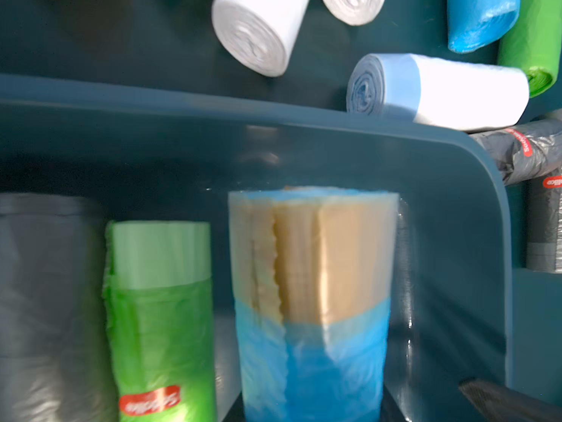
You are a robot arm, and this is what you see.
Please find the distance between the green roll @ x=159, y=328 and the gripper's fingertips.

2.6 in

